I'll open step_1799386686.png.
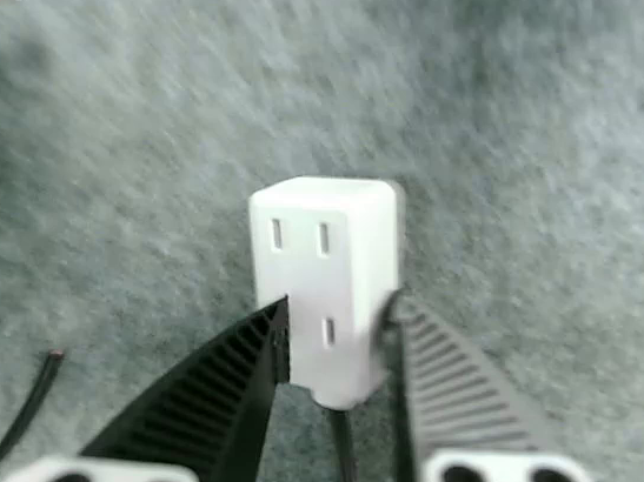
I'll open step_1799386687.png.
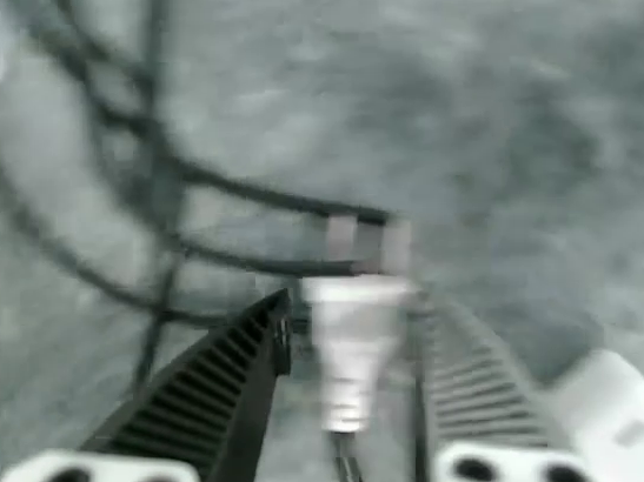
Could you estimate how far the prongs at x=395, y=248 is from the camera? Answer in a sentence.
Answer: It's 13.0 centimeters away.
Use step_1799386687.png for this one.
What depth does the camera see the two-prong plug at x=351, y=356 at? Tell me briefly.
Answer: 12.9 centimeters from the camera.
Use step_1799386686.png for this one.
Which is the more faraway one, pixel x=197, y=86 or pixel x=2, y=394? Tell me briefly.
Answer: Pixel x=2, y=394.
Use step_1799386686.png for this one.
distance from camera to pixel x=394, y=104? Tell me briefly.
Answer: 11.9 centimeters or so.
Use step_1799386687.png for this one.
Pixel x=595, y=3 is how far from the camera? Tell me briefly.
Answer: 11.6 centimeters.
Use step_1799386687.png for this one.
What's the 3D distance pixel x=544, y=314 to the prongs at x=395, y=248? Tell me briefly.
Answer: Close to 3.8 centimeters.
